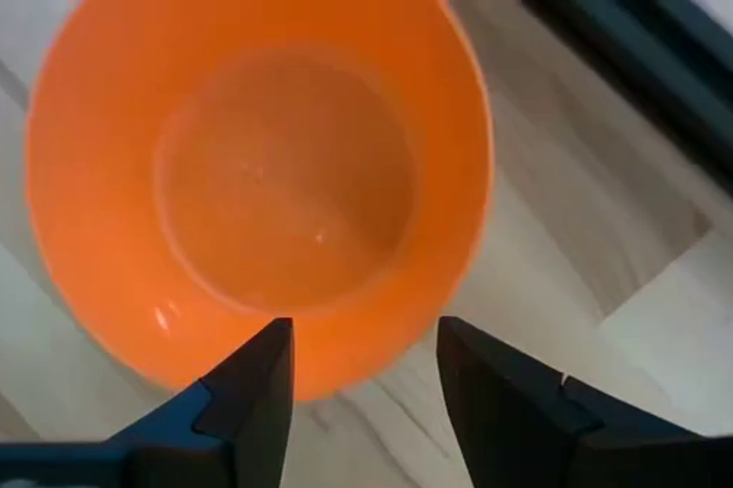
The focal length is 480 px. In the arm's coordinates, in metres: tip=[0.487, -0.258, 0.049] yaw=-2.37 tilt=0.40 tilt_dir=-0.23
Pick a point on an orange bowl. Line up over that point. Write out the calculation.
Orange bowl: at (260, 163)
Spot straight below the gripper: (384, 335)
Error right in the image ≈ -0.045 m
Error up in the image ≈ 0.051 m
Image right, in the arm's axes = (cos(yaw), sin(yaw)) = (cos(-2.37), sin(-2.37)) = (-0.717, -0.697)
Image up, in the arm's axes = (-sin(yaw), cos(yaw)) = (0.697, -0.717)
Move = error right × image right + error up × image up = -0.045 × (-0.717, -0.697) + 0.051 × (0.697, -0.717) = (0.068, -0.005) m
Target = tip + move = (0.487, -0.258) + (0.068, -0.005) = (0.555, -0.263) m
Length of the move = √(0.068² + (-0.005)²) = 0.068 m
Lined up to begin with (within 0.02 m)? 0.068 ≥ 0.02, so no
